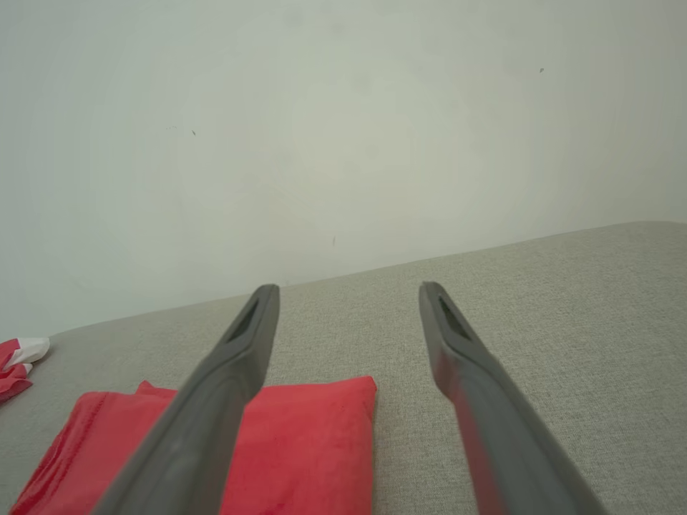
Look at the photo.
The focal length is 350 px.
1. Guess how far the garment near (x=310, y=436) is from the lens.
202 millimetres
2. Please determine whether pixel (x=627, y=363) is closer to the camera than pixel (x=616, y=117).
yep
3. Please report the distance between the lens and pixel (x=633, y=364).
223 millimetres
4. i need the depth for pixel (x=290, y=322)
392 millimetres
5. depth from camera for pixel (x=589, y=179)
560 millimetres
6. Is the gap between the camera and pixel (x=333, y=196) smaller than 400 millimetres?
nope
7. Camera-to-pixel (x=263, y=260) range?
693 millimetres
